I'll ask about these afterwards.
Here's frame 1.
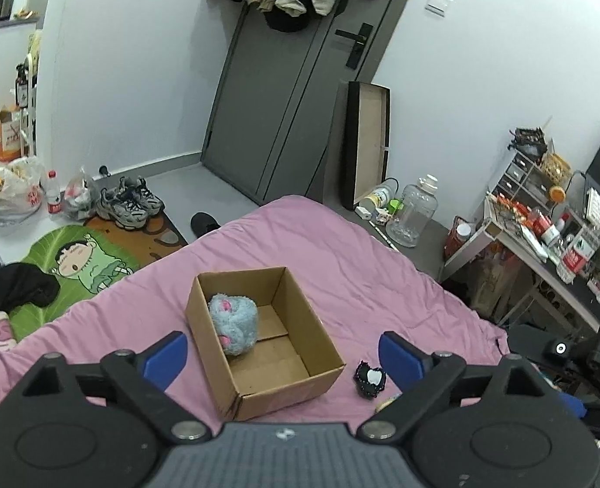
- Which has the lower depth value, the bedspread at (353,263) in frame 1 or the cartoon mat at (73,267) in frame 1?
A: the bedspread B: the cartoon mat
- A
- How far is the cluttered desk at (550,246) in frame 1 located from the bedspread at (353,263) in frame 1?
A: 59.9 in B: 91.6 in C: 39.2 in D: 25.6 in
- D
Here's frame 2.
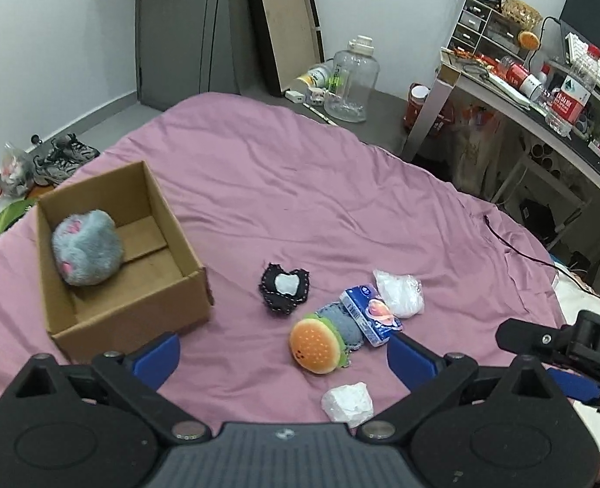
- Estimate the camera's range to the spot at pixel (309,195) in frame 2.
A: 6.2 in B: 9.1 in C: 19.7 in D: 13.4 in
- C
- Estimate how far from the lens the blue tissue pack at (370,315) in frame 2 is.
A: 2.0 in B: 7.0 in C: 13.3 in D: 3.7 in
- C
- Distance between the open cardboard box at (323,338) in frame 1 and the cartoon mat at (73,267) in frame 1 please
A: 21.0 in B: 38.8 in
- B
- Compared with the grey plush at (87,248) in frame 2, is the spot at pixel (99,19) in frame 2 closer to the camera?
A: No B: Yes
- A
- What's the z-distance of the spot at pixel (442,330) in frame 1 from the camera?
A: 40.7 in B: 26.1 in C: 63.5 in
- B
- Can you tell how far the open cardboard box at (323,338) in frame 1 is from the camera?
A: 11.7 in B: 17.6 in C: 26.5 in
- B
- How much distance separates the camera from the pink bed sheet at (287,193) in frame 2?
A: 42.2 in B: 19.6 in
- B
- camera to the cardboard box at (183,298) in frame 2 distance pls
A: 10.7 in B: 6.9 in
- A
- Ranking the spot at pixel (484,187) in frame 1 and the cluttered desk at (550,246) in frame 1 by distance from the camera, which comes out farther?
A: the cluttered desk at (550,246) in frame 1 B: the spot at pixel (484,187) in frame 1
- B
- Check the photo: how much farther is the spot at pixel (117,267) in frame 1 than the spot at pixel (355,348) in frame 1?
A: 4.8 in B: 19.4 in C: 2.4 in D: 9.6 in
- B
